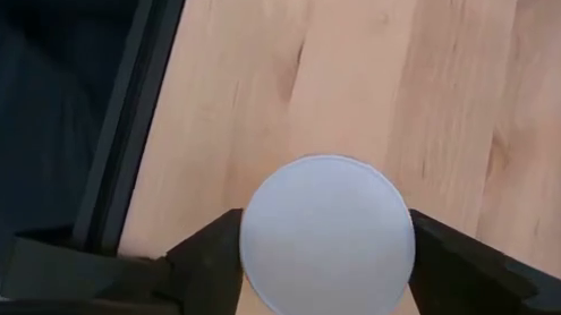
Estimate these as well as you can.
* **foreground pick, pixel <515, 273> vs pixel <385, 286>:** pixel <515, 273>
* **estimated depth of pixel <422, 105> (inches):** 6.0
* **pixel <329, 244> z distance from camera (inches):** 3.4
